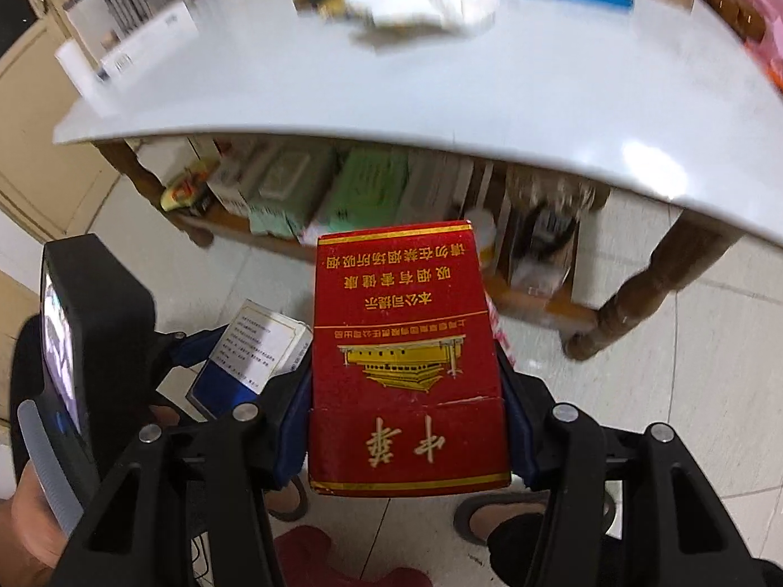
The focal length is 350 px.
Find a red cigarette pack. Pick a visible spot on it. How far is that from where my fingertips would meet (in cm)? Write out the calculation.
Where the fingertips would meet: at (410, 359), depth ~ 12.9 cm
Red cigarette pack: at (406, 384), depth ~ 9.2 cm
Ahead = object depth - fingertip depth = 9.2 - 12.9 = -3.7 cm
Right of the fingertips ~ -0.1 cm
Down from the fingertips ~ -0.3 cm
Distance = sqrt(ahead**2 + right**2 + down**2) = sqrt((-3.7)**2 + (-0.1)**2 + (-0.3)**2) = 3.7 cm
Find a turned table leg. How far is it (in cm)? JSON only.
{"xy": [127, 167], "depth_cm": 51.3}
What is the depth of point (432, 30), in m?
0.196
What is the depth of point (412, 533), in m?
0.459
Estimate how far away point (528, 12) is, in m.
0.201
